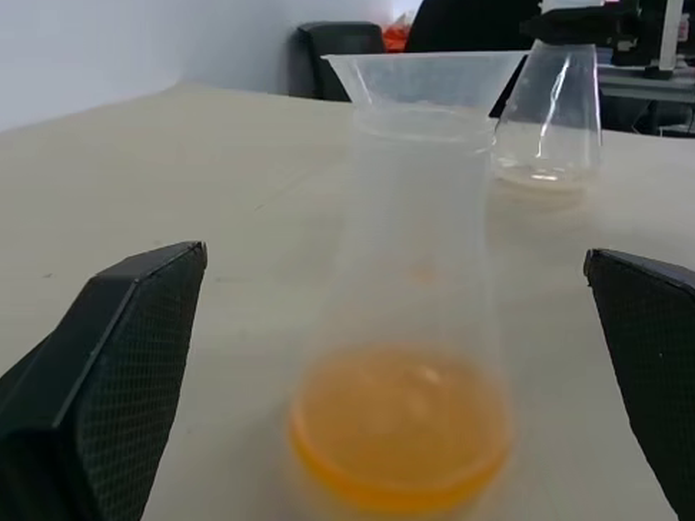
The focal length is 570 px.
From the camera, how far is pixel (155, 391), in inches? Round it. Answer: 3 in.
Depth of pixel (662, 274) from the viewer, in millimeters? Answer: 79 mm.
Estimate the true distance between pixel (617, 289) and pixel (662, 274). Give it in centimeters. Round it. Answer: 1 cm.
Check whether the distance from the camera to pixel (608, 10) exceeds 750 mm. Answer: Nope.
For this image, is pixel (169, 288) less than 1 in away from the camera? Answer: Nope.
